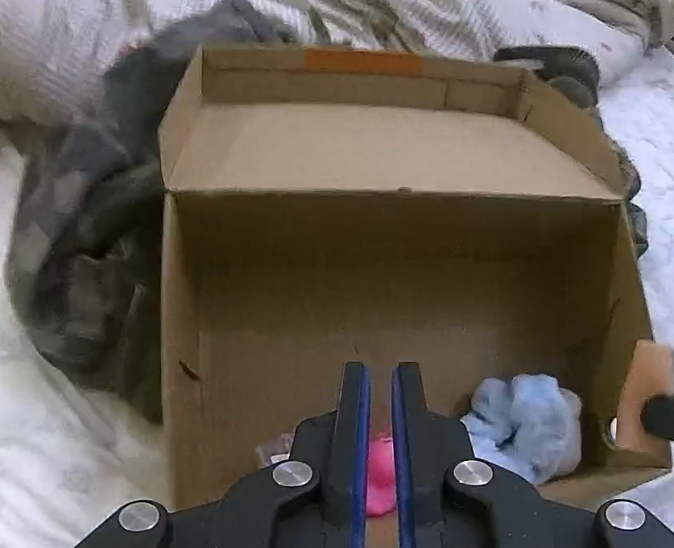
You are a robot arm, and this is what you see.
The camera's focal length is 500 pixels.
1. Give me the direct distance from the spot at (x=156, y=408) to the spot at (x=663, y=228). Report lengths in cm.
54.0 centimetres
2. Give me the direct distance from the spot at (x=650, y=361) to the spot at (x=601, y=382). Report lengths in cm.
14.6 centimetres
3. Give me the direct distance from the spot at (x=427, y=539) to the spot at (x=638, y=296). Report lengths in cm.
27.2 centimetres
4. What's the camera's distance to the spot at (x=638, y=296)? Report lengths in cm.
27.3 centimetres
